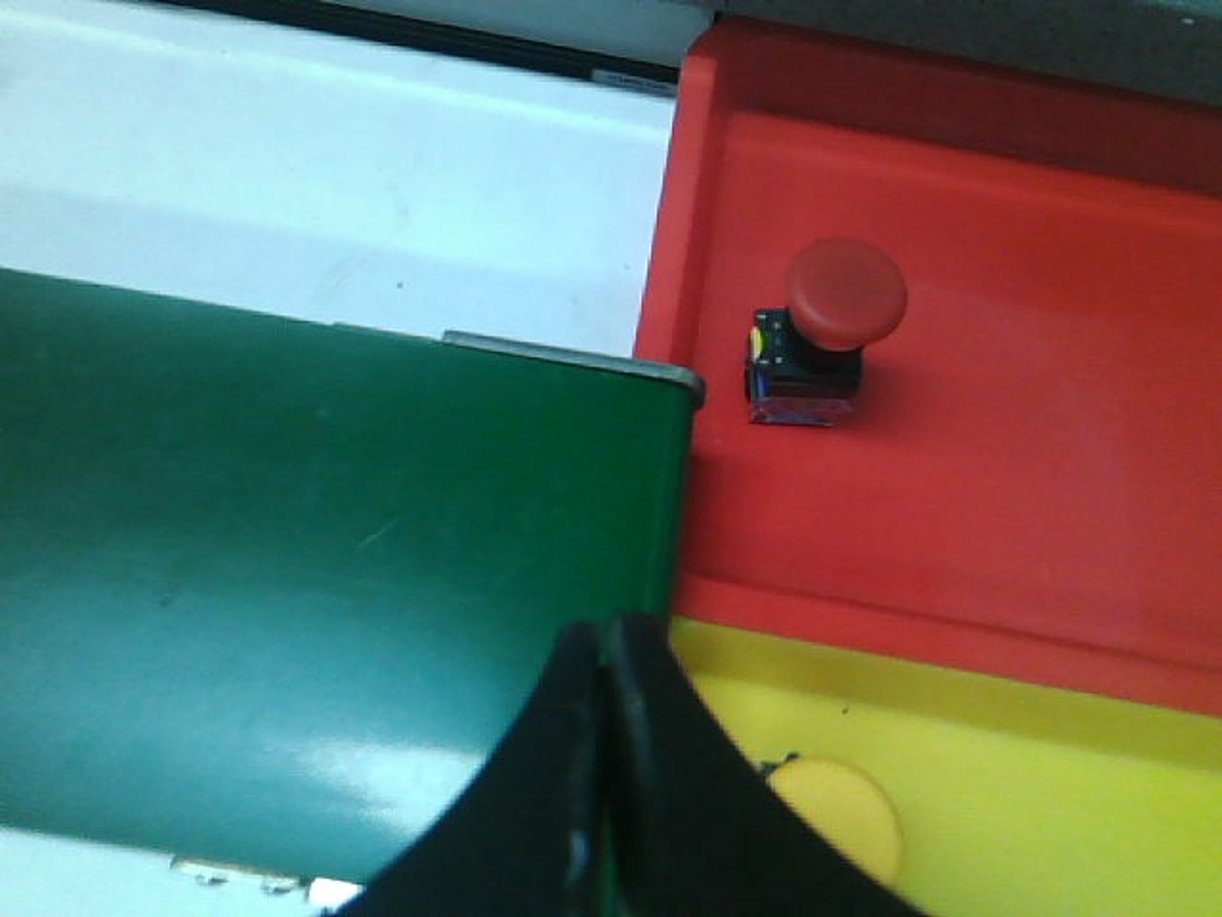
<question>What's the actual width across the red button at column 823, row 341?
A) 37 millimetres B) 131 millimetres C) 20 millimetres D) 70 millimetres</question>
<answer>A) 37 millimetres</answer>
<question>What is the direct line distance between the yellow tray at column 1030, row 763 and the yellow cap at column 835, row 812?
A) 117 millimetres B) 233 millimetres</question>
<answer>A) 117 millimetres</answer>
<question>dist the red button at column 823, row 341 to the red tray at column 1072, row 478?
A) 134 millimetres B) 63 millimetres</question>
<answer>A) 134 millimetres</answer>
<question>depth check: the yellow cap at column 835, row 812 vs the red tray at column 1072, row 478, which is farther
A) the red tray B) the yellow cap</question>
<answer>A) the red tray</answer>
